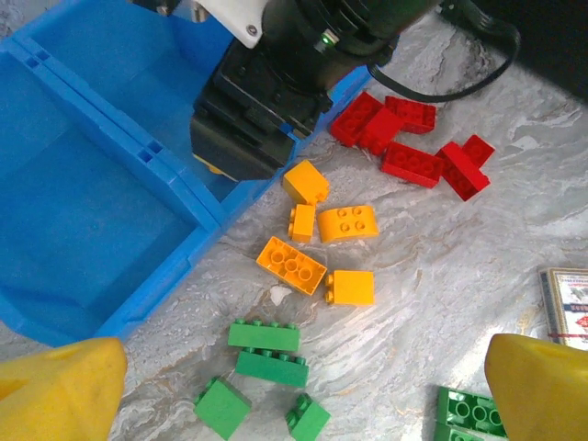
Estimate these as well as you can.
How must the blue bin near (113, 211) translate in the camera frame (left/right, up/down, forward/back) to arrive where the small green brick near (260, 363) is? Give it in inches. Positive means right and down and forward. [6.4, 5.3, -2.4]
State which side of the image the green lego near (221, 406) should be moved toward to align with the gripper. right
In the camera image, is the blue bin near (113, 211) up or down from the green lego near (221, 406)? up
